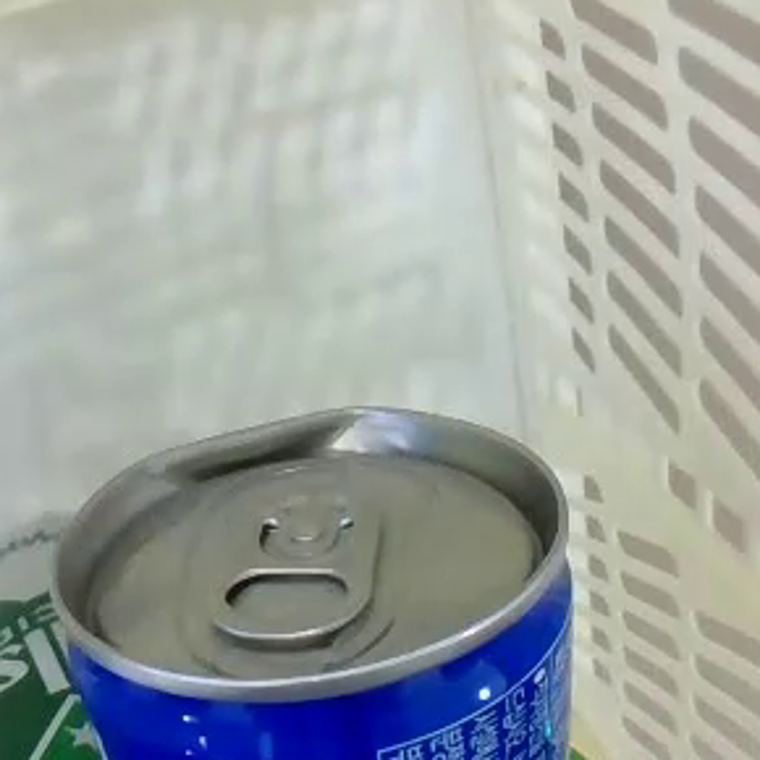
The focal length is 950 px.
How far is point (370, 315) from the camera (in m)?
0.239
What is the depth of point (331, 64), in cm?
21.1
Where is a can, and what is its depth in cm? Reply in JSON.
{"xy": [318, 606], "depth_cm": 9.1}
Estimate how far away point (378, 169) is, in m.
0.223
